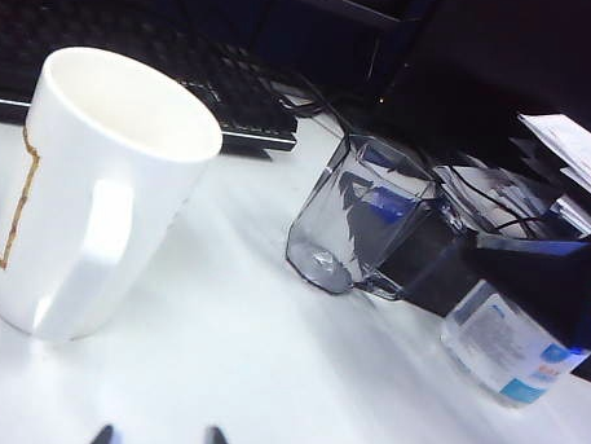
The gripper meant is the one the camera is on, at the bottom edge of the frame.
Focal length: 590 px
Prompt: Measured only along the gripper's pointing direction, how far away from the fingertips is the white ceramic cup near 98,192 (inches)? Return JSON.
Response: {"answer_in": 5.3}

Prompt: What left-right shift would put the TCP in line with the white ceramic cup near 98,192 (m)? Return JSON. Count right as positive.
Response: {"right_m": -0.039}

